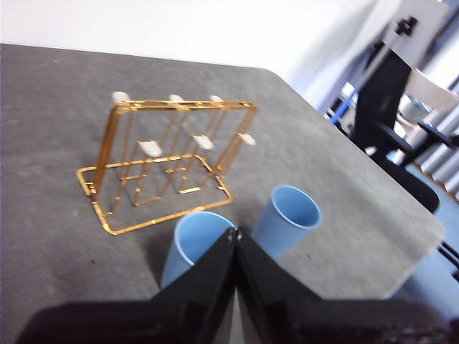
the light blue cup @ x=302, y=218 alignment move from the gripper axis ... right by 0.103 m / down by 0.167 m
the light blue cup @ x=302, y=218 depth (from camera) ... 0.495 m
